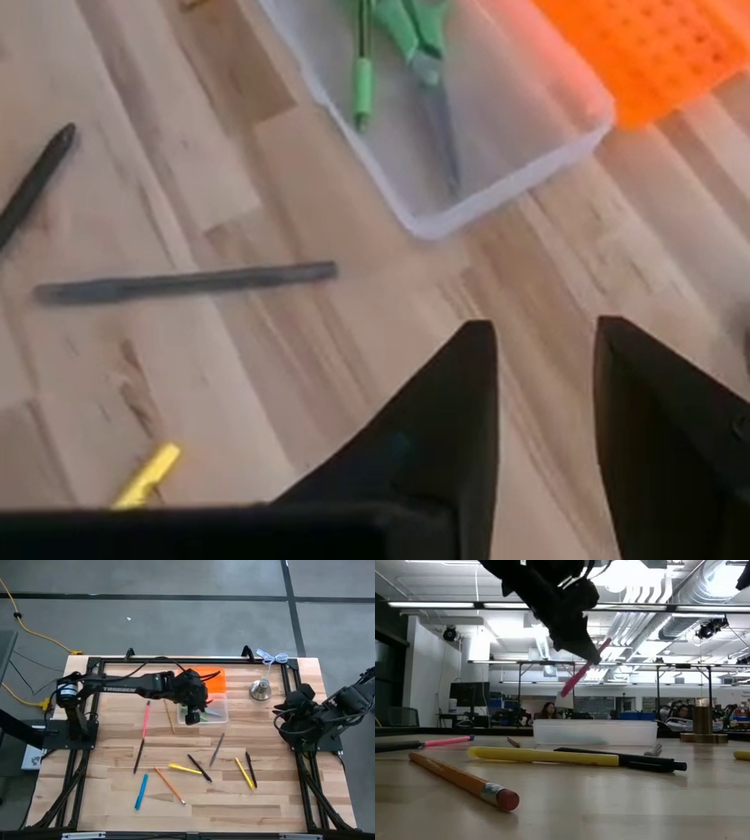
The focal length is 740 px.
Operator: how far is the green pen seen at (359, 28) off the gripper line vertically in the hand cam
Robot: up: 1.0 cm
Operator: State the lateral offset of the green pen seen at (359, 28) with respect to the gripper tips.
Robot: left: 7.6 cm
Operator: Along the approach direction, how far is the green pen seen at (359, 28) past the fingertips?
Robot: about 35.3 cm
